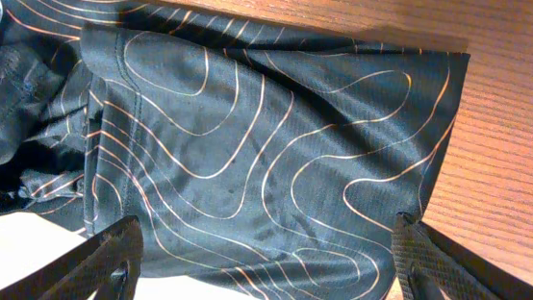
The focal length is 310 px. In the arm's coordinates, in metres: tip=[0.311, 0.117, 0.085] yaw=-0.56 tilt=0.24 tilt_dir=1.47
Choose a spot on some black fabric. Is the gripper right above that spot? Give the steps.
Black fabric: pixel (244, 131)
Where the gripper would land: (281, 153)
Error right in the picture ≈ -0.022 m
Error up in the picture ≈ 0.012 m
Picture right, in the arm's axes = (cos(yaw), sin(yaw)) = (cos(-0.56), sin(-0.56)) = (0.847, -0.531)
Picture up, in the arm's axes = (-sin(yaw), cos(yaw)) = (0.531, 0.847)
Move = error right × picture right + error up × picture up = -0.022 × (0.847, -0.531) + 0.012 × (0.531, 0.847) = (-0.012, 0.022) m
Target = tip + move = (0.311, 0.117) + (-0.012, 0.022) = (0.299, 0.139) m
Distance to move = √((-0.012)² + 0.022²) = 0.025 m
Lined up (within 0.02 m)? 0.025 ≥ 0.02, so no
